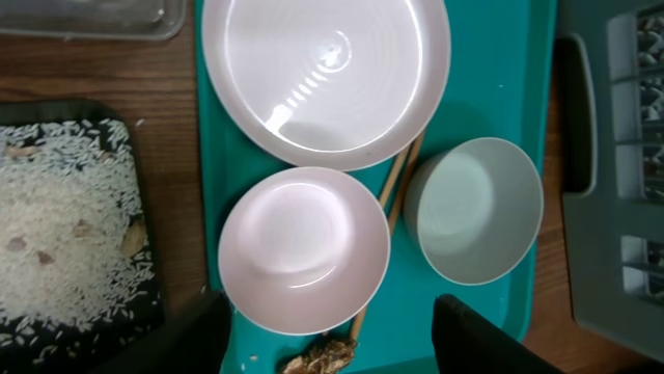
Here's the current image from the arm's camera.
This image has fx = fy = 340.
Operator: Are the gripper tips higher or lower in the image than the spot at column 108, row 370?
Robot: In the image, the gripper tips appear higher than the spot at column 108, row 370.
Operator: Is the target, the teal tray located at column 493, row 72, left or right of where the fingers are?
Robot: Right!
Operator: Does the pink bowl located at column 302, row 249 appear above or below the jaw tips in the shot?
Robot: In the shot, the pink bowl located at column 302, row 249 is above the jaw tips.
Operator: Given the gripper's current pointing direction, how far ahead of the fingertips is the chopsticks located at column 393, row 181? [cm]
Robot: The chopsticks located at column 393, row 181 is 19 centimeters ahead.
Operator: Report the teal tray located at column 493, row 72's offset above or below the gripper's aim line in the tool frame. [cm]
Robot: The up/down move of the end effector in its own frame that lines it up with the teal tray located at column 493, row 72 is 3 centimeters up.
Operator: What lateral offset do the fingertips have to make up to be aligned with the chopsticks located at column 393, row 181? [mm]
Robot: My estimate is 52 millimeters right.
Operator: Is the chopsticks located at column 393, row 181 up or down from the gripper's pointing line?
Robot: Go down.
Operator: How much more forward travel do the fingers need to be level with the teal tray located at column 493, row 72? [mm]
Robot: 250 millimeters forward.
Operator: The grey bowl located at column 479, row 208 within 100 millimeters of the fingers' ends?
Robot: no
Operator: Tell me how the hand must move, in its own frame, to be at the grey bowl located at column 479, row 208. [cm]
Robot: Move 14 centimeters right, 9 centimeters down and 21 centimeters forward.
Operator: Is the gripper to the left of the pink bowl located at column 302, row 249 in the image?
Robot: no
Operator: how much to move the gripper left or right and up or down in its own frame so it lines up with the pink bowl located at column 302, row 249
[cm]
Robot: To line the gripper up with the pink bowl located at column 302, row 249 in its own frame, it should move 2 centimeters left and 9 centimeters down.
